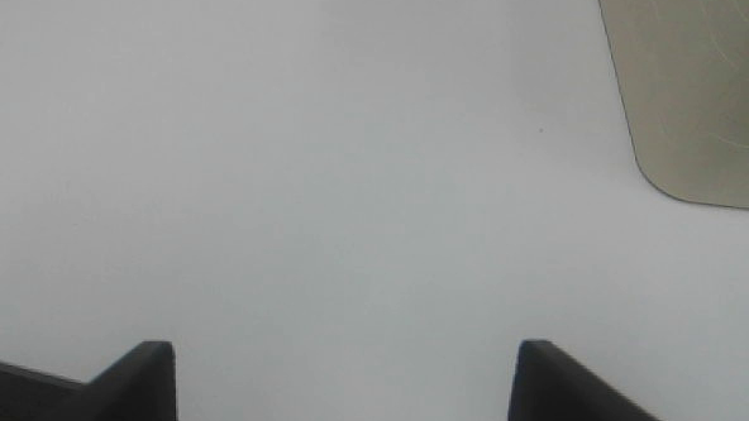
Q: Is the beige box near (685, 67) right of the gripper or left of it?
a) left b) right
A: b
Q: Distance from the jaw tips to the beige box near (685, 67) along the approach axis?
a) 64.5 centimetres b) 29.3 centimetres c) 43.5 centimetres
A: b
